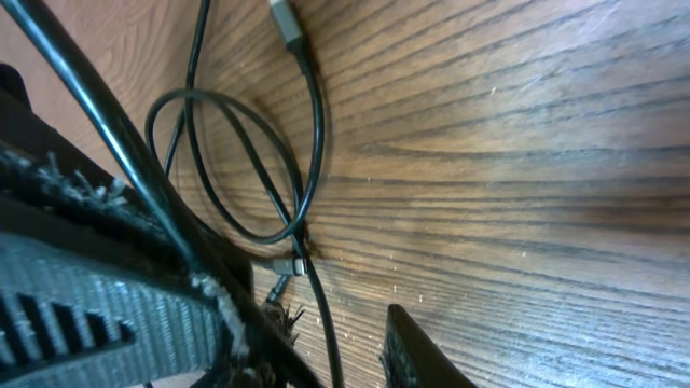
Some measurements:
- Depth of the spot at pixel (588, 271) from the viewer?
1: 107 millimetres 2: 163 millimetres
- 1: 107 millimetres
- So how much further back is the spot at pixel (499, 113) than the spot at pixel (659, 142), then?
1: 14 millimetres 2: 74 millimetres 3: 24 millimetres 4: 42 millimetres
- 3: 24 millimetres
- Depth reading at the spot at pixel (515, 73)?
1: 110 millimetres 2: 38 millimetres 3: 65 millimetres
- 1: 110 millimetres
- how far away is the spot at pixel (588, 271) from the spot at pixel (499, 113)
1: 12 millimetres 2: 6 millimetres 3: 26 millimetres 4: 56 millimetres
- 4: 56 millimetres
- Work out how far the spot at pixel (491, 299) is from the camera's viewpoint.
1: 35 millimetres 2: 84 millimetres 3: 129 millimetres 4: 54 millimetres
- 3: 129 millimetres
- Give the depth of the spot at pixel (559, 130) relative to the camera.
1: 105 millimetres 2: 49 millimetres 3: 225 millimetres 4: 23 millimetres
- 1: 105 millimetres
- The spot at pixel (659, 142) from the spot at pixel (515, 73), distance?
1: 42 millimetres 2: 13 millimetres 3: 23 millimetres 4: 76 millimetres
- 1: 42 millimetres
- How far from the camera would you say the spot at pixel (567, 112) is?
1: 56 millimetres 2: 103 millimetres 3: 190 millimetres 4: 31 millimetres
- 2: 103 millimetres
